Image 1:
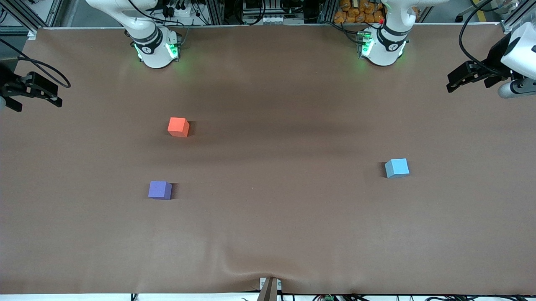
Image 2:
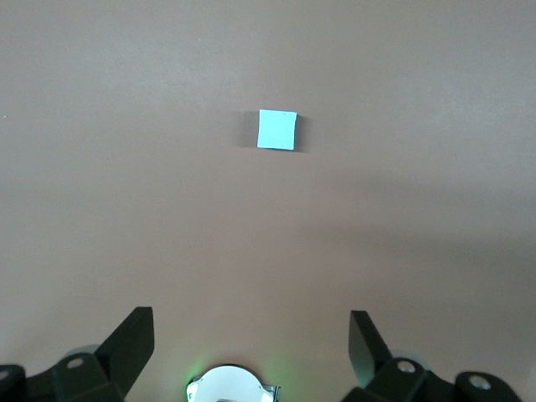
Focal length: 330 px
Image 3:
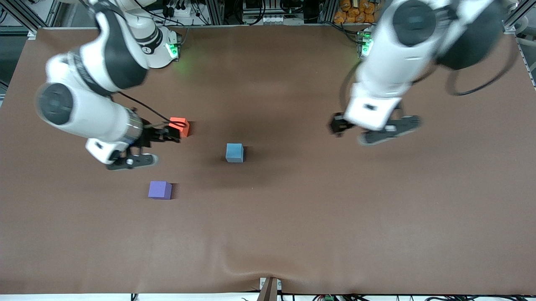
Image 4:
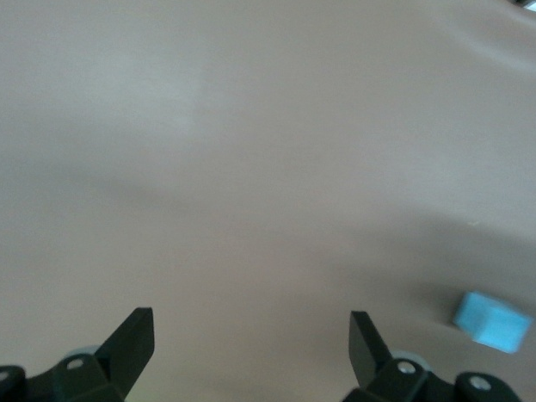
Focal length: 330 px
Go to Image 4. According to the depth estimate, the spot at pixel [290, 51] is 51.5 cm from the camera.
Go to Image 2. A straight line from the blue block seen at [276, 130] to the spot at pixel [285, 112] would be 3.1 cm long.
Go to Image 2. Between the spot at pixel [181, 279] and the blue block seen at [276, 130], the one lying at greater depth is the spot at pixel [181, 279].
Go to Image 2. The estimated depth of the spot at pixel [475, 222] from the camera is 60.5 cm.
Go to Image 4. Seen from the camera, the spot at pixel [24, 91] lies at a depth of 55.2 cm.
